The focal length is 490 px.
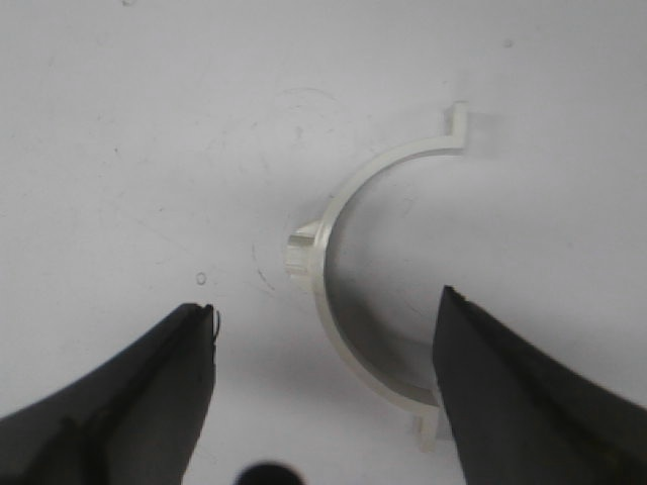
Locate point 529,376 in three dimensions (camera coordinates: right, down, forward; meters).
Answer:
(0.034, 0.026, 0.082)

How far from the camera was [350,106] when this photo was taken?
23.7cm

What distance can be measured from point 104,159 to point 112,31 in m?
0.063

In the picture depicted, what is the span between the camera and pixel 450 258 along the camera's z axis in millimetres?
232

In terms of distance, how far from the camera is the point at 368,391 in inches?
9.15

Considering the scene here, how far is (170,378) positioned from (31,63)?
221 mm

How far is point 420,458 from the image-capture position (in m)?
0.230

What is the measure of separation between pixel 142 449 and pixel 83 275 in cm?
18.3

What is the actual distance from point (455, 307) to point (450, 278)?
123mm

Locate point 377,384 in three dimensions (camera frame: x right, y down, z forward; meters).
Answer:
(0.023, 0.073, 0.219)

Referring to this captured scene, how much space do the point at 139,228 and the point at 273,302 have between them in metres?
0.074

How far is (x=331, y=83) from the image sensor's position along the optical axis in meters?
0.238

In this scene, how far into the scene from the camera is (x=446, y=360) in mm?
117

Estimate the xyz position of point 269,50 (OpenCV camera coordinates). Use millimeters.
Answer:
(-27, -82, 240)

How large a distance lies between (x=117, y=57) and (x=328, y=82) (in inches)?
4.09

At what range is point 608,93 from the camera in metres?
0.232

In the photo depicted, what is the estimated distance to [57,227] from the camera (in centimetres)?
24.2

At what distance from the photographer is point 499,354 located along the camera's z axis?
9.0 cm
